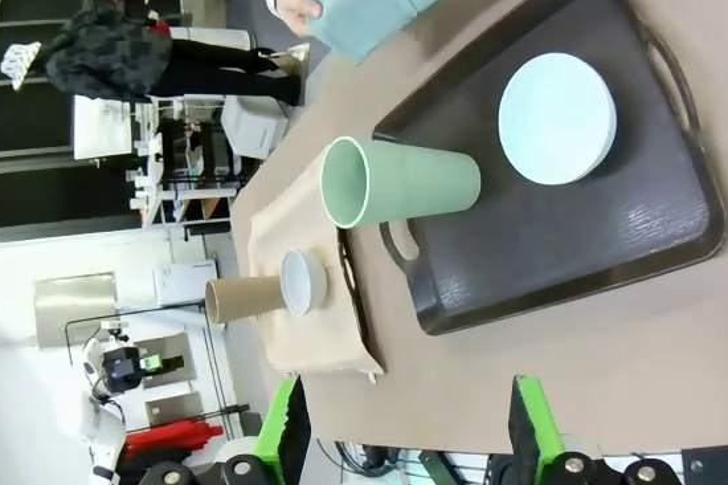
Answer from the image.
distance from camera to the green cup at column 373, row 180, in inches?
17 in.
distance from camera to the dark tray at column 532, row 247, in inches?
19 in.
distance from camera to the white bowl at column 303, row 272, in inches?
31 in.
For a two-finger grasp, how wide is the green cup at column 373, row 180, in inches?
3 in.
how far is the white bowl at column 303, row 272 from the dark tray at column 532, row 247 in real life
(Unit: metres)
0.42 m.
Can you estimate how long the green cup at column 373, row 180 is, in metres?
0.17 m.
